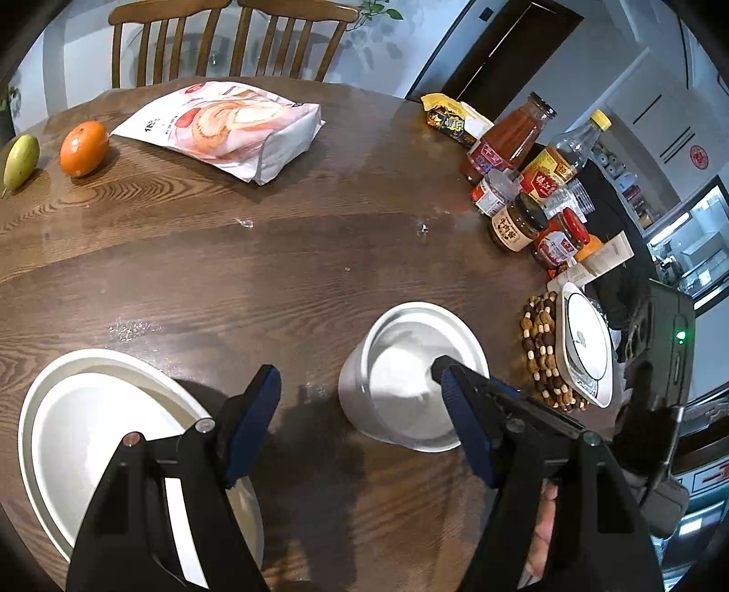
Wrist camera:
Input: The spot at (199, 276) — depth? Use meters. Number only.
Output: 0.166
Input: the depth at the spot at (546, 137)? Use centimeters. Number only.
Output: 170.7
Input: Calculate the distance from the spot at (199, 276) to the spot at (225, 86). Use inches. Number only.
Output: 9.7
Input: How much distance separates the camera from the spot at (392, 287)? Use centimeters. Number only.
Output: 22.7
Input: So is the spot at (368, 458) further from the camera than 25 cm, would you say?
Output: no
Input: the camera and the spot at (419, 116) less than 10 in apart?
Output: no
